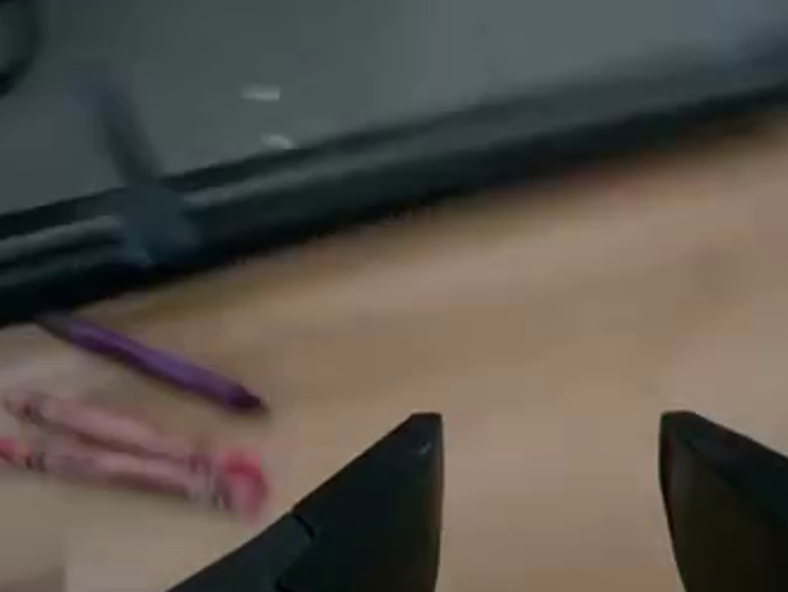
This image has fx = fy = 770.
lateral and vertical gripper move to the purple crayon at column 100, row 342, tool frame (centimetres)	left: 15 and down: 4
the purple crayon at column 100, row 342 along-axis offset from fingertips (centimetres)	15
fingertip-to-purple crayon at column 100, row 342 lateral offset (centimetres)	left: 15
